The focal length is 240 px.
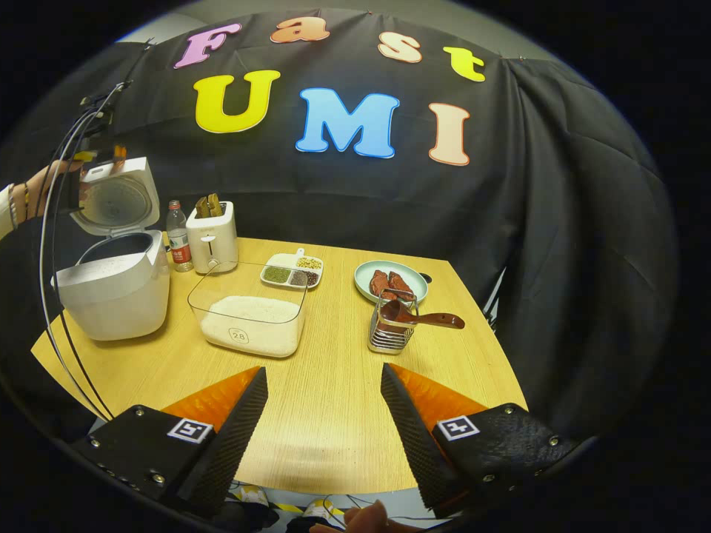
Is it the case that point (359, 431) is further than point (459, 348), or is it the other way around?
point (459, 348)

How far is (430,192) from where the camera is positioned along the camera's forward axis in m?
0.801

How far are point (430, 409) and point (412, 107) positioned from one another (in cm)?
91.9

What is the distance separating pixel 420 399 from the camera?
0.100 metres

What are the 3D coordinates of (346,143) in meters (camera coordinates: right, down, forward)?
(-0.014, -0.472, 0.709)

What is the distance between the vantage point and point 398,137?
0.700m

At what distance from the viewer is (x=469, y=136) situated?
2.269 feet

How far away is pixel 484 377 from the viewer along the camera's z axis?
14.80 inches

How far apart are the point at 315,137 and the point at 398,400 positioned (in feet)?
2.722

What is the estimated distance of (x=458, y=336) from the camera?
0.486 meters

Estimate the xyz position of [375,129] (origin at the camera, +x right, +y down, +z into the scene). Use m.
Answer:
(0.088, -0.528, 0.685)

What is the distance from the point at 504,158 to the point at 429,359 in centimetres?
88.0

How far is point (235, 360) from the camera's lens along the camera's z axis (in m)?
0.342

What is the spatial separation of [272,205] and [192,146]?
1.360 ft

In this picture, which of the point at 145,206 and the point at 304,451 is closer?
the point at 304,451

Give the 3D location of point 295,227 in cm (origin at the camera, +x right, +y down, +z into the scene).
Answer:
(-21.9, -16.4, 84.2)

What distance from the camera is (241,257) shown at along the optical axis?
0.655 meters

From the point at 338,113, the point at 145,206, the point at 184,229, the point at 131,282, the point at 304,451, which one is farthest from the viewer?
the point at 338,113

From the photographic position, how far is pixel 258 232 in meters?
0.830

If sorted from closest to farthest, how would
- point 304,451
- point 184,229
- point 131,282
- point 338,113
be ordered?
point 304,451, point 131,282, point 184,229, point 338,113

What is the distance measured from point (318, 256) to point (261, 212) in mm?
299

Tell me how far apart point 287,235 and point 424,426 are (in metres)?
0.853

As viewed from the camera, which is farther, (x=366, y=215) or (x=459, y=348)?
(x=366, y=215)
